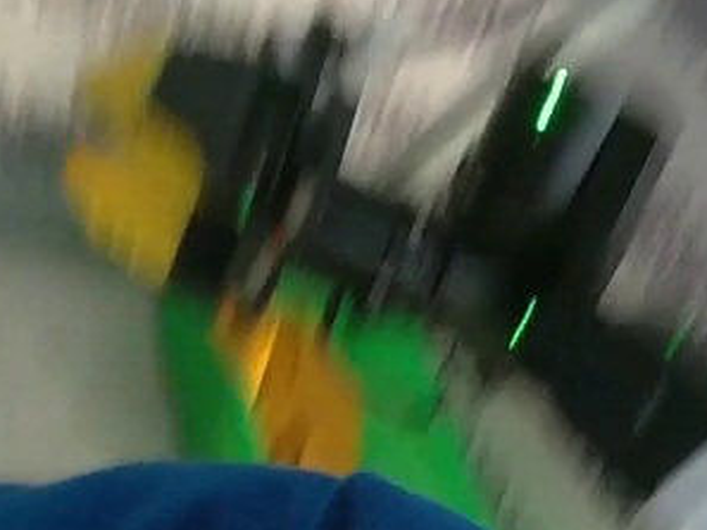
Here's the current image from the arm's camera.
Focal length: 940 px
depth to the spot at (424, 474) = 0.794 m
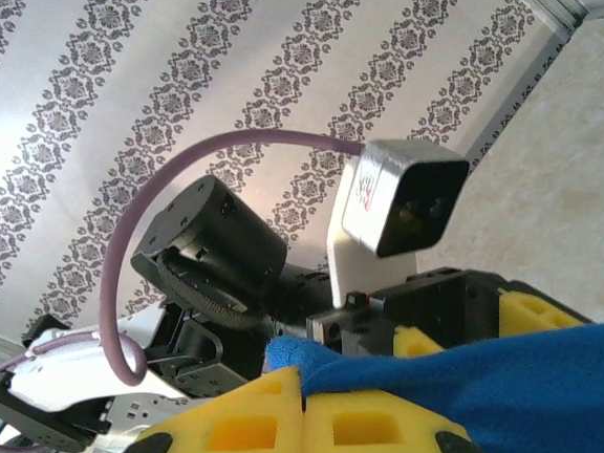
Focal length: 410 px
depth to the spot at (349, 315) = 0.170 m
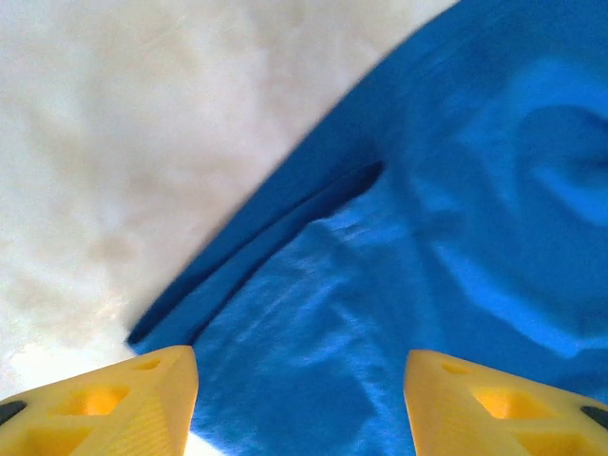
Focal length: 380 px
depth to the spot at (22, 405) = 0.064 m
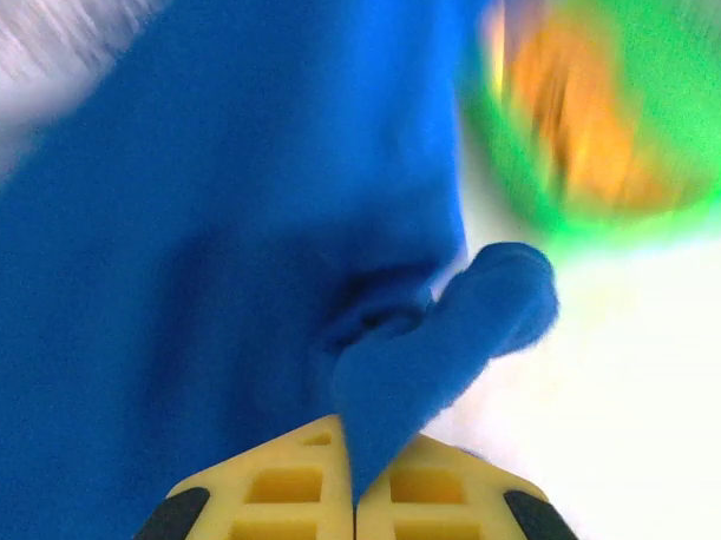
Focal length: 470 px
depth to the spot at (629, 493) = 0.344 m
